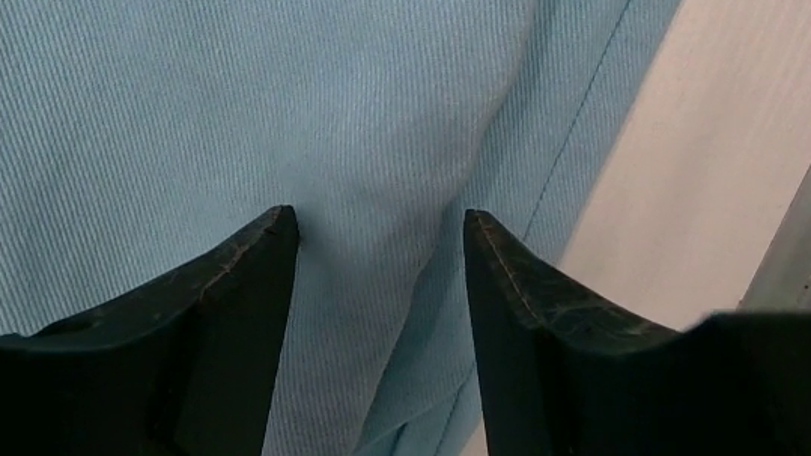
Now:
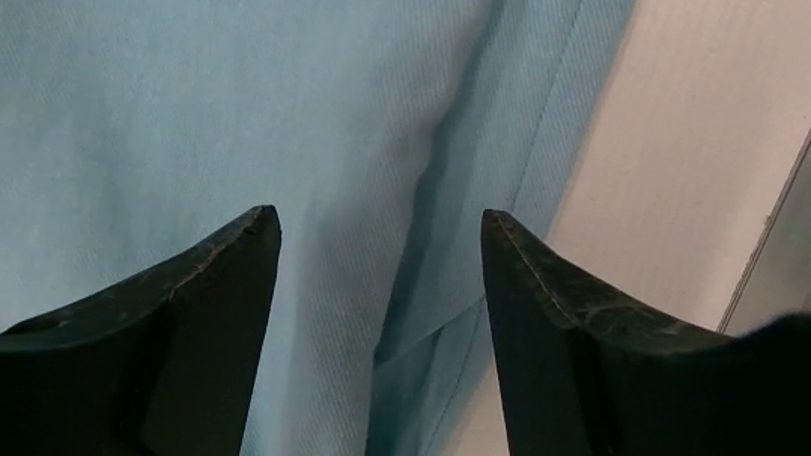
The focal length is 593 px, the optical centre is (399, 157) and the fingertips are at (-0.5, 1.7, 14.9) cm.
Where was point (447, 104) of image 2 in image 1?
[463, 183]
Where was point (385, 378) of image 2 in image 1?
out of view
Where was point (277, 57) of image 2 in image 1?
[257, 113]
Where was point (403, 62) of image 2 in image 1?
[426, 137]
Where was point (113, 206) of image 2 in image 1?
[29, 281]
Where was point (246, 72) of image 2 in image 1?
[214, 128]
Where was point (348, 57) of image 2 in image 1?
[353, 123]
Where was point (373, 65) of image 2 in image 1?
[390, 136]
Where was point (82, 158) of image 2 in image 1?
out of view
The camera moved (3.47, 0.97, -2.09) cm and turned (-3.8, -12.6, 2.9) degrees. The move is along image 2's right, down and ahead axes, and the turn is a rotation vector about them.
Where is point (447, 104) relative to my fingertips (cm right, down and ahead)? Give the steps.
Match in image 1: (463, 183)
Lens distortion: small
With the camera's turn undone = (463, 183) rotated by (3.8, 12.6, -2.9) degrees = (601, 137)
Shift in x = 601 - 447 = 154 px
Pixels from centre = 601 - 399 = 202 px
Depth = (focal length · move right - pixels from centre · move ahead) / shift = (593 · 3.47 - 202 · (-2.09)) / 154 = (2057.71 - (-422.18)) / 154 = 2479.89 / 154 = 16.1 cm
Right of the camera = (x - centre x) · depth / focal length = (447 - 399) · 16.1 / 593 = 1.3 cm
Down from the camera = (y - centre y) · depth / focal length = (104 - 157) · 16.1 / 593 = -1.4 cm
Offset = (right, down, depth) - fingertips = (1.3, -1.4, 16.1) - (-0.5, 1.7, 14.9) = (1.8, -3.1, 1.2) cm
Between the fingers? no
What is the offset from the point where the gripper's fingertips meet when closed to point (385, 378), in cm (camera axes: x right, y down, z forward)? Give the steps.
Match in image 1: out of view, so can't triangulate
Depth by eye ≈ 21.5 cm
Right of the camera = (x - centre x) · depth / focal length = (385 - 399) · 21.5 / 593 = -0.5 cm
Down from the camera = (y - centre y) · depth / focal length = (378 - 157) · 21.5 / 593 = 8.0 cm
Offset = (right, down, depth) - fingertips = (-0.5, 8.0, 21.5) - (-0.5, 1.7, 14.9) = (0.0, 6.3, 6.6) cm
Between the fingers? no
